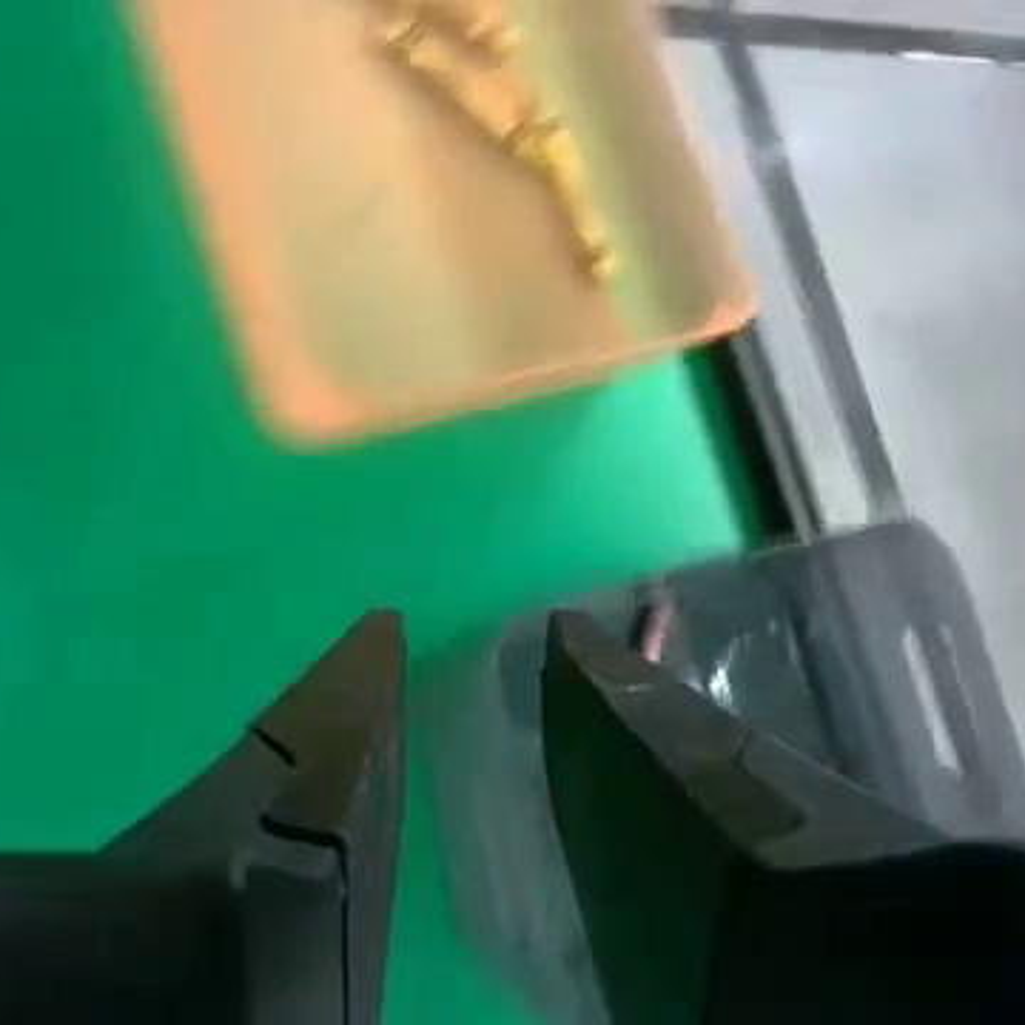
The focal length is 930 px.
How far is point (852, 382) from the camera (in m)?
1.654
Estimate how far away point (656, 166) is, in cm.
37.2
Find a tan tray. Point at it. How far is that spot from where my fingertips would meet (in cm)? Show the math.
Where the fingertips would meet: at (496, 663), depth ≈ 10.9 cm
Tan tray: at (419, 308), depth ≈ 36.7 cm
Forward = object depth - fingertip depth = 36.7 - 10.9 = 25.8 cm
Right of the fingertips ≈ -0.5 cm
Down from the fingertips ≈ -9.6 cm
Straight-line distance = √(forward² + right² + down²) = √(25.8² + (-0.5)² + (-9.6)²) = 27.5 cm
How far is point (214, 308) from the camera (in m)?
0.335
